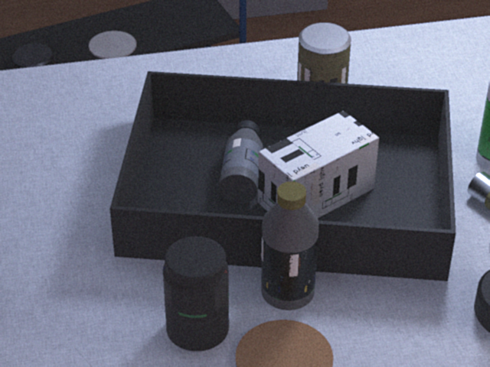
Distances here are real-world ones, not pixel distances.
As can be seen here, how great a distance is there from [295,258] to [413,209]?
0.761 feet

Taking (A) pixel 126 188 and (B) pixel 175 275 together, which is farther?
(A) pixel 126 188

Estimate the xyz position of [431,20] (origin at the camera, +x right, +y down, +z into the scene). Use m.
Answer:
(0.484, -0.425, 3.043)

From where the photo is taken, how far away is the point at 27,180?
144.4cm

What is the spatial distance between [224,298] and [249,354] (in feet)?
0.24

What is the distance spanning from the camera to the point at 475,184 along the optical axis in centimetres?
140.0

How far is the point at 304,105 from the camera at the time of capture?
149.4 centimetres

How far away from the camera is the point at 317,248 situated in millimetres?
1254

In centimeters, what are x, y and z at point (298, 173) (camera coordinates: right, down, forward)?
(6.0, -1.1, 132.5)

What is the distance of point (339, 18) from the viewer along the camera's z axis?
3.05 meters

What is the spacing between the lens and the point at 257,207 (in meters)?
1.40

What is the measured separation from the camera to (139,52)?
8.066 feet

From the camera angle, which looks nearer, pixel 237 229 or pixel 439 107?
pixel 237 229

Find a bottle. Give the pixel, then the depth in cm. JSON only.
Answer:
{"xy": [289, 249], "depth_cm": 122.1}

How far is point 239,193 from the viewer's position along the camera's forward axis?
4.586ft

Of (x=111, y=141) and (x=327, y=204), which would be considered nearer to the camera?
(x=327, y=204)

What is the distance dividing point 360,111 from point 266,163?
198mm

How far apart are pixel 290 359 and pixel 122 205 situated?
0.905 feet
